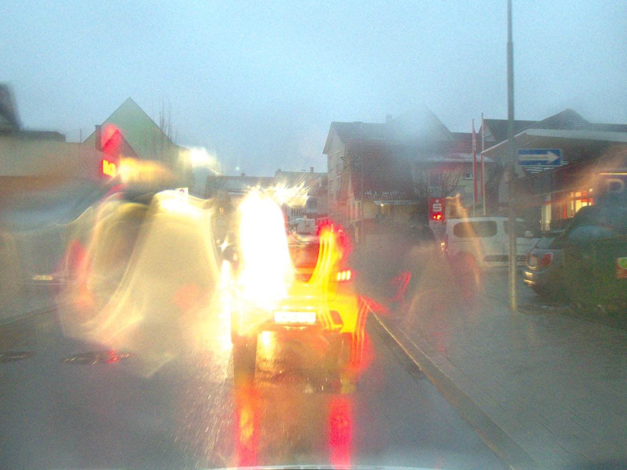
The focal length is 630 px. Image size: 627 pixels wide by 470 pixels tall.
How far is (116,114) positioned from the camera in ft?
198

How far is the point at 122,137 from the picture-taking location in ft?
164

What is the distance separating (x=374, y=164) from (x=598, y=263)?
4578 cm

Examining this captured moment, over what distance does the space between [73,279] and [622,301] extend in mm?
12206

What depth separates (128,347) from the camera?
810 centimetres

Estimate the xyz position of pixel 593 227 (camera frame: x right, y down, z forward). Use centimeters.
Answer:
(450, -11, 1028)

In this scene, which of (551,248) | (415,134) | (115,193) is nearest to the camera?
(551,248)

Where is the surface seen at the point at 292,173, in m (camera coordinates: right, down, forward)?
(-0.25, -0.71, 7.57)

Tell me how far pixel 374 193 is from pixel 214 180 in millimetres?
13741

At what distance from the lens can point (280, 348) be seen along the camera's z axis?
7.54 m

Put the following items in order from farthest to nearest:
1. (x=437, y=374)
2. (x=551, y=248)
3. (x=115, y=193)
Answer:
(x=115, y=193)
(x=551, y=248)
(x=437, y=374)

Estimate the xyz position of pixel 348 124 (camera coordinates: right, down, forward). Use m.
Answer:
(3.91, -11.82, 71.06)

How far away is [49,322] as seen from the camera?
15401 mm

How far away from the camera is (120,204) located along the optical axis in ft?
110

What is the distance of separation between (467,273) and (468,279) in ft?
6.68

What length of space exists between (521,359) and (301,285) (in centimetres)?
266

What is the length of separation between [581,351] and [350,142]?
49991 millimetres

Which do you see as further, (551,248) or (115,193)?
(115,193)

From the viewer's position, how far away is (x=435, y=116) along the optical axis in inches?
2571

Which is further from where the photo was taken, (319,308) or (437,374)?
(319,308)

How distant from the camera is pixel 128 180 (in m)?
34.8

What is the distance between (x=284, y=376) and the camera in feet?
24.3

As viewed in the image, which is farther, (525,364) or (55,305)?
(55,305)
